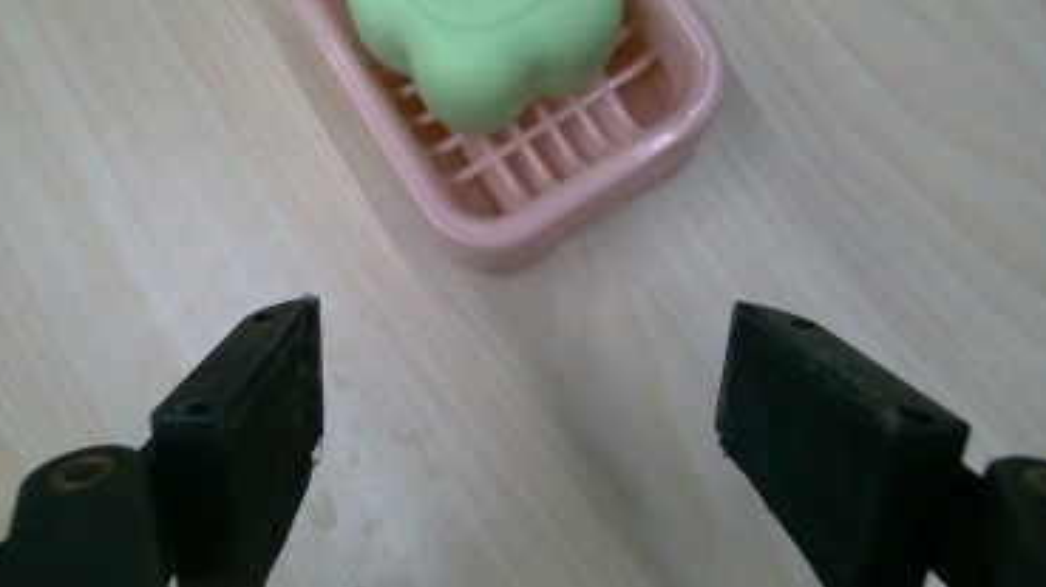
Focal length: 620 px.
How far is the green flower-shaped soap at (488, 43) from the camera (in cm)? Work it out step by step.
True size ≈ 5.9 cm
Endpoints: (364, 43), (616, 43)
Size in pixels = 616 - 364 = 252 px
Depth = focal length * true size / size in pixels = 620 * 5.9 / 252 = 14.5 cm
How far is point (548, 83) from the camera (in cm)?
14.4
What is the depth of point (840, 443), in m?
0.071
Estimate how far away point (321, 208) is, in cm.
18.8
